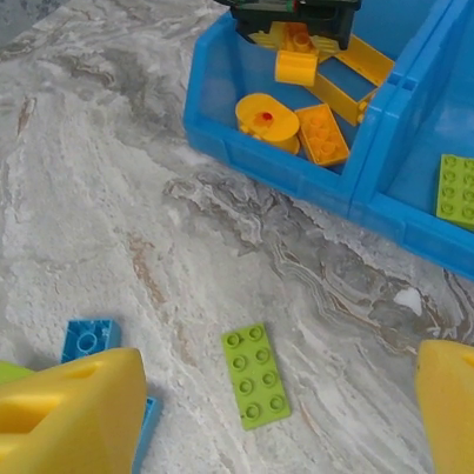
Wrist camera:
[request] If a tracker's offset is estimated x minus true x (rightward positive), and it put the estimate on the blue brick at (88, 335) when the truth was the green lego at (251, 359), is the offset negative or positive?
[reply] Negative
[request] Always grabbing the leftmost remaining item in view, which of the blue brick at (88, 335) or the green lego at (251, 359) gets picked second?
[reply] The green lego
